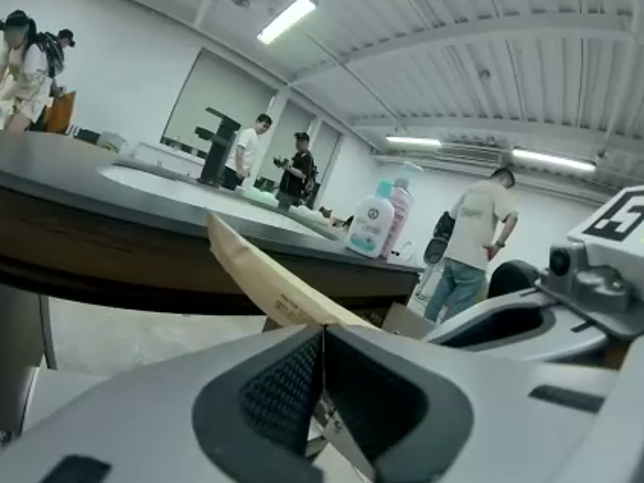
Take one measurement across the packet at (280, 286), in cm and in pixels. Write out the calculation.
Physical size ≈ 2.6 cm
Edges: (263, 311), (291, 272)
Size in the image = √((291 - 263)² + (311 - 272)²) = 48 px
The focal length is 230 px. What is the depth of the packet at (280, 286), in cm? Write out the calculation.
Distance = focal length × physical size / size in the image = 230 × 2.6 / 48 = 12.5 cm
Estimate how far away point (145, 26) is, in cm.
237.2
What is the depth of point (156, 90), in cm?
281.6
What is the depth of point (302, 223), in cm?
61.6
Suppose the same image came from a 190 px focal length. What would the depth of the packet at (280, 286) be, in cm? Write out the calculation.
Distance = focal length × physical size / size in the image = 190 × 2.6 / 48 = 10.3 cm
